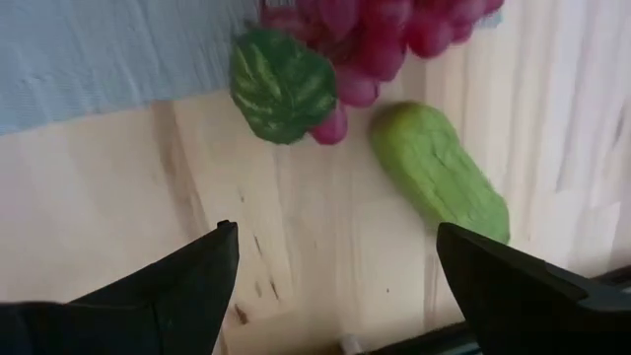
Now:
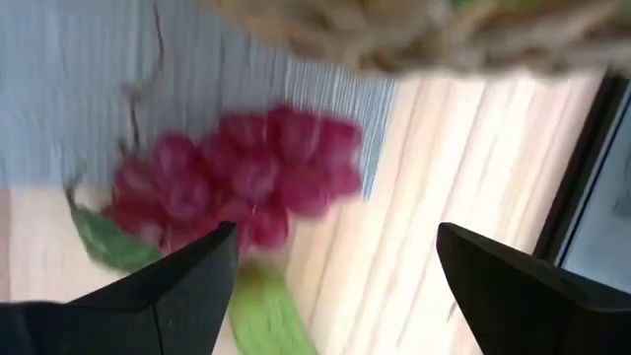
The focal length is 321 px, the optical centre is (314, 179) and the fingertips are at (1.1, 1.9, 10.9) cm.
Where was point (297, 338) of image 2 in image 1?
[460, 156]
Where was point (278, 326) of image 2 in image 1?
[443, 147]
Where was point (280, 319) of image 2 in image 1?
[443, 140]
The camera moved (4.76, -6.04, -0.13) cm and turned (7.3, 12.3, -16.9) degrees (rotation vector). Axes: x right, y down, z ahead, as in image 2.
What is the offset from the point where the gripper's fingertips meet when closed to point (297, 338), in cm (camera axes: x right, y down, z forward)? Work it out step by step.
Match in image 1: (460, 156)
Lens distortion: small
Corrected for the turn = (460, 156) rotated by (-7.3, -12.3, 16.9) degrees = (379, 228)
Shift in y = 228 − 338 = -110 px
Pixels from centre = 228 − 179 = 49 px
Depth = (focal length × move down − pixels from centre × move ahead) / shift = (321 × (-6.04) − 49 × (-0.13)) / (-110) = (-1938.84 − (-6.37)) / (-110) = -1932.47 / (-110) = 17.6 cm
Right of the camera = (x − centre x) × depth / focal length = (297 − 314) × 17.6 / 321 = -0.9 cm
Down from the camera = (y − centre y) × depth / focal length = (338 − 179) × 17.6 / 321 = 8.7 cm
From the fingertips = (right, down, depth) − fingertips = (-0.9, 8.7, 17.6) − (1.1, 1.9, 10.9) = (-2.0, 6.8, 6.7) cm
Between the fingers? no
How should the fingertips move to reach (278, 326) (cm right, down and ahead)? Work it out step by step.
Match in image 1: (443, 147)
Lens distortion: small
Corrected for the turn = (443, 147) rotated by (-7.3, -12.3, 16.9) degrees = (367, 215)
Shift in y = 215 − 326 = -111 px
Pixels from centre = 215 − 179 = 36 px
Depth = (focal length × move down − pixels from centre × move ahead) / shift = (321 × (-6.04) − 36 × (-0.13)) / (-111) = (-1938.84 − (-4.68)) / (-111) = -1934.16 / (-111) = 17.4 cm
Right of the camera = (x − centre x) × depth / focal length = (278 − 314) × 17.4 / 321 = -2.0 cm
Down from the camera = (y − centre y) × depth / focal length = (326 − 179) × 17.4 / 321 = 8.0 cm
From the fingertips = (right, down, depth) − fingertips = (-2.0, 8.0, 17.4) − (1.1, 1.9, 10.9) = (-3.1, 6.1, 6.5) cm
Between the fingers? no
